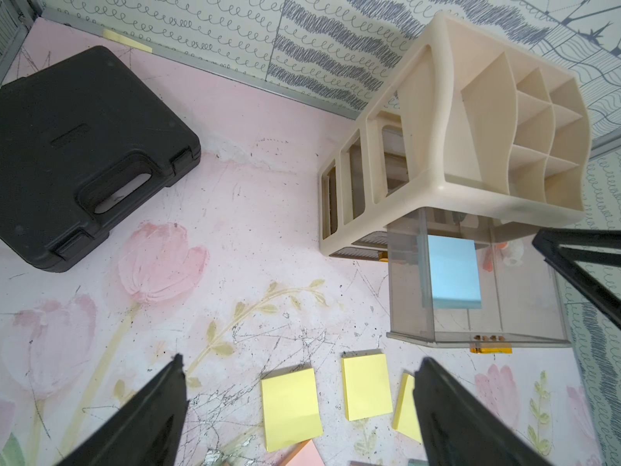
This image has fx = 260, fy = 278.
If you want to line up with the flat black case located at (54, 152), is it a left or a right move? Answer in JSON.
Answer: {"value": "left"}
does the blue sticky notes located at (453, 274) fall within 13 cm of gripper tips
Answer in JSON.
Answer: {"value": false}
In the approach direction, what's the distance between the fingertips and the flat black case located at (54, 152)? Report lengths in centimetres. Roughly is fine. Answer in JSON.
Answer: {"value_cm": 24}
